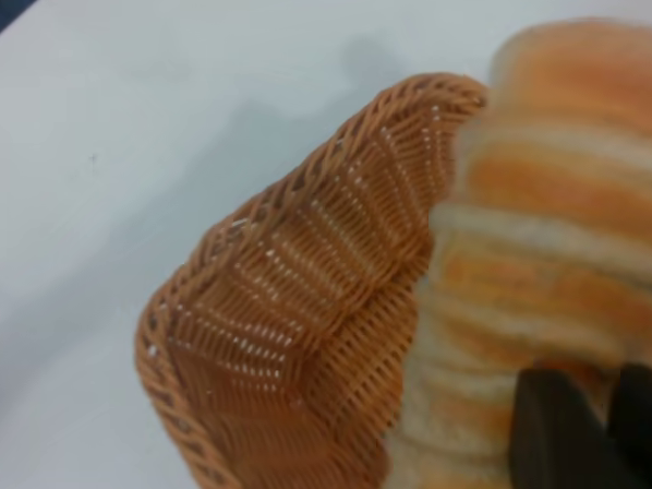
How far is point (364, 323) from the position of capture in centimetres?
37.2

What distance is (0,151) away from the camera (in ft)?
1.792

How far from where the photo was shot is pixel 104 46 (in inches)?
22.09

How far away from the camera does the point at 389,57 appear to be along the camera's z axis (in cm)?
45.1

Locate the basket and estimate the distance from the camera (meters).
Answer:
(303, 346), 0.372 meters

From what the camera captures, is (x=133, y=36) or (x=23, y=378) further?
(x=133, y=36)

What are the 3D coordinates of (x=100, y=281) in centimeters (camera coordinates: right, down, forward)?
(-15.3, 2.5, 45.2)

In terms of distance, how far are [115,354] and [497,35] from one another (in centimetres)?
31.7

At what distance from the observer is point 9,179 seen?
1.731 feet

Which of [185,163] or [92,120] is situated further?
[92,120]

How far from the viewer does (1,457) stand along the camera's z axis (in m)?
0.416

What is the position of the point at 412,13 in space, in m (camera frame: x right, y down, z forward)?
(0.059, -0.158, 0.461)

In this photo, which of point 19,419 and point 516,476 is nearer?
point 516,476

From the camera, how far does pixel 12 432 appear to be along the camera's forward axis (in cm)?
42.1

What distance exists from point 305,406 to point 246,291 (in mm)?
72

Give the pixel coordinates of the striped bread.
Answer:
[553, 259]

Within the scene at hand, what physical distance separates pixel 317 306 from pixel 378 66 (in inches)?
7.05

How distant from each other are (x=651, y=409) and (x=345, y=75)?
0.378 metres

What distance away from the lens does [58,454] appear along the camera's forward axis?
0.403 m
